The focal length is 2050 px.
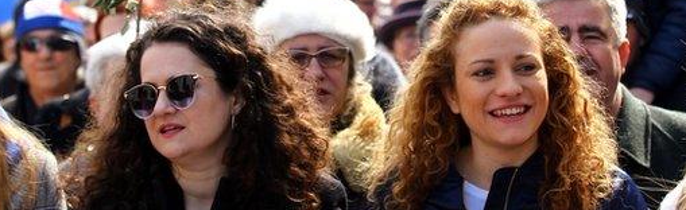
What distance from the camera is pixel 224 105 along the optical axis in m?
5.17

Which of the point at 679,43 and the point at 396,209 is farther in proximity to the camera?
the point at 679,43

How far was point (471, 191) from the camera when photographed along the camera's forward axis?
5089 millimetres

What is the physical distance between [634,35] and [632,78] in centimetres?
16

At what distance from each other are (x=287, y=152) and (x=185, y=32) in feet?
1.30

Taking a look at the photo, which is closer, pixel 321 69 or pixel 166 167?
pixel 166 167

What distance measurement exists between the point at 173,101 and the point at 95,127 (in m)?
0.70

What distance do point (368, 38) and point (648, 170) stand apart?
1.35 meters

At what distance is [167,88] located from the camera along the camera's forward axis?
5058mm

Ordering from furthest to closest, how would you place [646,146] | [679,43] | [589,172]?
1. [679,43]
2. [646,146]
3. [589,172]

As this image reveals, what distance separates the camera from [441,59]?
525 centimetres

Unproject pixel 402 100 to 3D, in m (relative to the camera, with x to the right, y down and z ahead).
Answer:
(0.16, -0.01, 5.41)

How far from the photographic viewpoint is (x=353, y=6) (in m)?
6.93

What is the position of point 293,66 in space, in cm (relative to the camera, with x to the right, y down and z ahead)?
(-14, -10, 555)

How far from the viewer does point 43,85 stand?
29.2 feet

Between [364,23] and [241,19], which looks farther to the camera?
[364,23]

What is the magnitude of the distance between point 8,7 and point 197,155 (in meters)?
6.28

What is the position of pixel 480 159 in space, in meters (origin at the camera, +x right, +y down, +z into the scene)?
(0.35, 0.14, 5.14)

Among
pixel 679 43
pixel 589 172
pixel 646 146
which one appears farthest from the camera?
pixel 679 43

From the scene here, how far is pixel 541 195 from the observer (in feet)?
16.3

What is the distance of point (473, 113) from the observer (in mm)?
5082

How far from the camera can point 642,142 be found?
587 centimetres

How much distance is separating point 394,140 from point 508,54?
0.42 m
